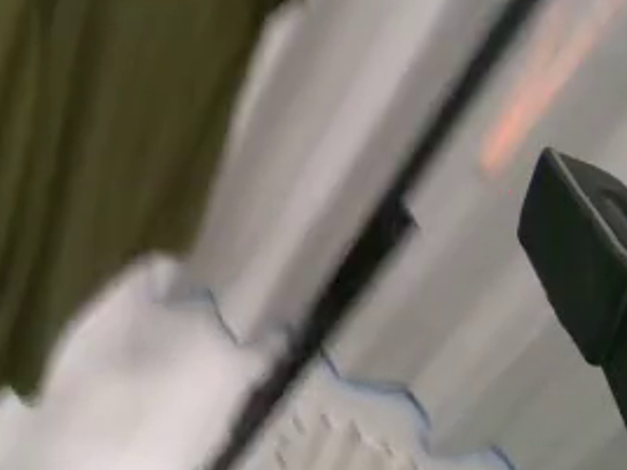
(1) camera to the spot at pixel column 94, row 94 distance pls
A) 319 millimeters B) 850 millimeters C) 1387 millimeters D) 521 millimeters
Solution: D
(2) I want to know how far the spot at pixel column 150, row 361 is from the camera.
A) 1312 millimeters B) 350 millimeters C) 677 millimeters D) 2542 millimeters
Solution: A
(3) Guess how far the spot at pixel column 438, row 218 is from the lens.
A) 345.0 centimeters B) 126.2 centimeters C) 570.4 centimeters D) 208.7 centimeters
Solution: B
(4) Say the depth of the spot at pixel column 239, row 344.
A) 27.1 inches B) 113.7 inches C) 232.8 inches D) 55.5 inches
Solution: D
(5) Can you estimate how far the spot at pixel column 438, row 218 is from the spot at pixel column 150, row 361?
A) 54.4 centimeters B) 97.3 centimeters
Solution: A
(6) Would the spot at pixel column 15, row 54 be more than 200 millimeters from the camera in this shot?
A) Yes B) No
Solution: A
